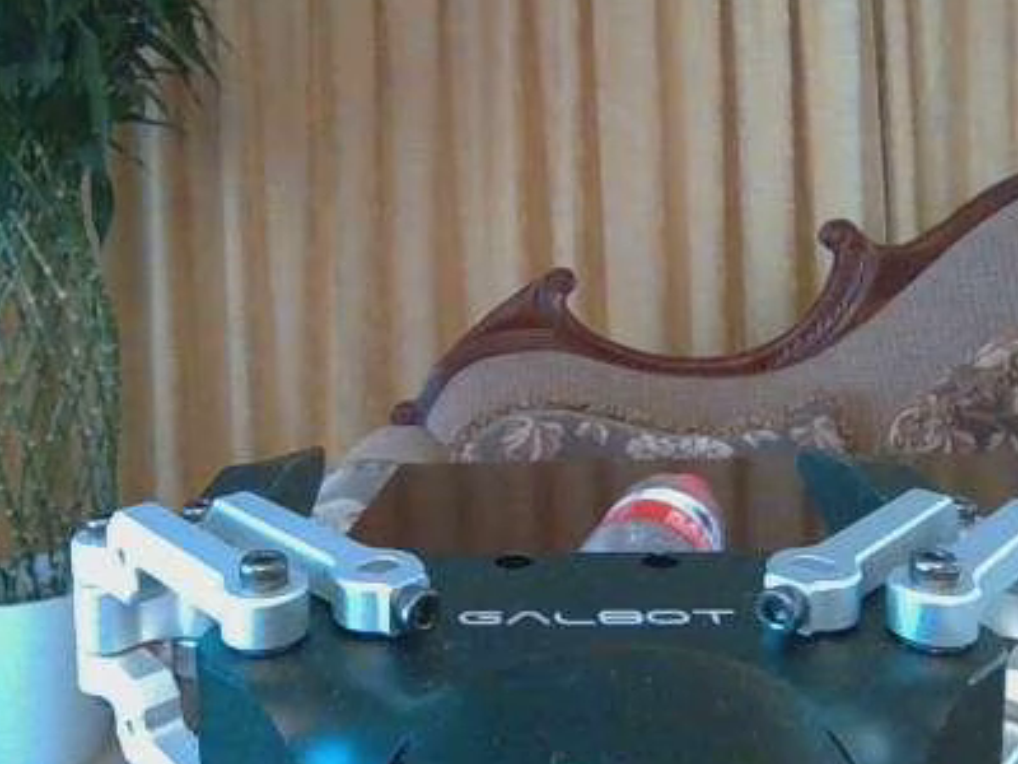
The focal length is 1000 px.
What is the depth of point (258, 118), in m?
2.564
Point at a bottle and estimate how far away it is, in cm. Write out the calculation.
Location: (660, 513)
Endpoints: (606, 514), (721, 514)
Apparent span = 721 − 606 = 115 px
True span ≈ 5.9 cm
Depth = focal length × true span ÷ apparent span = 1000 × 5.9 ÷ 115 = 51.3 cm
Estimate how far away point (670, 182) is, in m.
2.493
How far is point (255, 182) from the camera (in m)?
2.569
